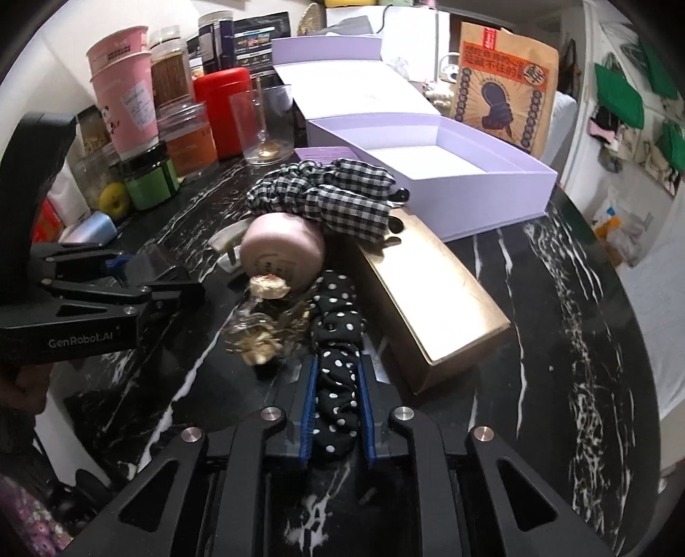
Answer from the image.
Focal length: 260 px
Checking the gold spoon at (269, 151) against the open lilac gift box at (492, 189), the one with less depth is the open lilac gift box.
The real-world distance between the black marble table at (557, 321) and the orange jar at (193, 142) is approximately 44 cm.
The camera depth at the black-and-white checked scrunchie at (326, 193) is 13 cm.
Subtracting the depth of the long gold box at (433, 304) from that of the black marble table at (557, 321) gives 3 cm.
Comparing the orange jar at (193, 142) with the round pink case at (283, 253), the nearer to the camera is the round pink case.
A string stretched from the black-and-white checked scrunchie at (326, 193) to the gold spoon at (269, 151) would measure 24 cm.
As the crow flies, the open lilac gift box at (492, 189) to the point at (114, 266) is 29 cm.
